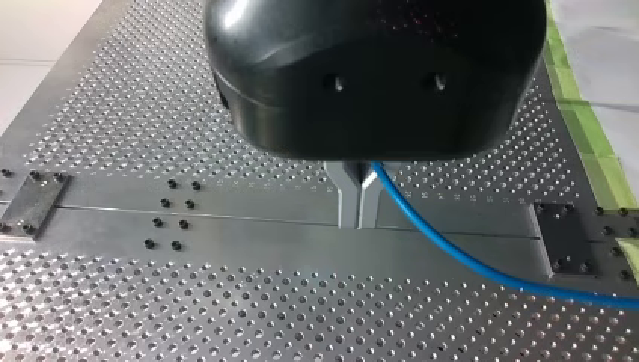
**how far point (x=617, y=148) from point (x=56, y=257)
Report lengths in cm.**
They're about 72.3 cm apart.

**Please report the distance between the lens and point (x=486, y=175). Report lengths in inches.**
It's about 23.5 in away.

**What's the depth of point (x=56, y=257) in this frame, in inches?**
I'd say 19.8 in.

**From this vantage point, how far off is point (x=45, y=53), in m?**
Somewhere near 1.766 m.

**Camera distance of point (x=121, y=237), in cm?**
It's 52.2 cm away.

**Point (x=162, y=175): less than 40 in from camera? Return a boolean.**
true

